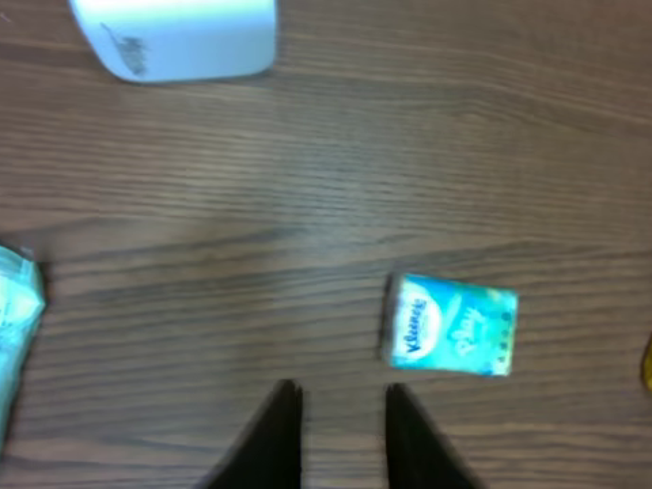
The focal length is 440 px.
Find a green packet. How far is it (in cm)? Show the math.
Pixel: (448, 318)
Edges: (445, 370), (453, 282)
Apparent size = √((453 − 445)² + (370 − 282)²) = 88 px
Actual size ≈ 4.9 cm
Distance from the camera = focal length × actual size / apparent size = 440 × 4.9 / 88 = 24.5 cm
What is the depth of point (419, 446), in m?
0.07
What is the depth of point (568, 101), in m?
0.30
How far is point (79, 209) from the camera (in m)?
0.24
